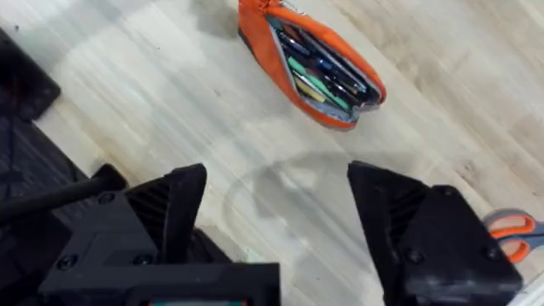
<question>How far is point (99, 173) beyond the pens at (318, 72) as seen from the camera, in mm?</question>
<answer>About 75 millimetres.</answer>
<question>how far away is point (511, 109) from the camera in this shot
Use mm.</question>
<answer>Somewhere near 446 millimetres.</answer>
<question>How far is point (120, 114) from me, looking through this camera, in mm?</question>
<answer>Approximately 487 millimetres.</answer>
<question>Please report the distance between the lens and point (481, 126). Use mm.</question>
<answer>The depth is 450 millimetres.</answer>
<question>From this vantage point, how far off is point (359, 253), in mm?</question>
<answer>Somewhere near 475 millimetres.</answer>
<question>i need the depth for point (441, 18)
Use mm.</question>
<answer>Its depth is about 444 millimetres.</answer>
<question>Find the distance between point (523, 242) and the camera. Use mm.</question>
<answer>About 449 millimetres.</answer>
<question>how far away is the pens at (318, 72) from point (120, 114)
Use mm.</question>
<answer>About 311 millimetres.</answer>
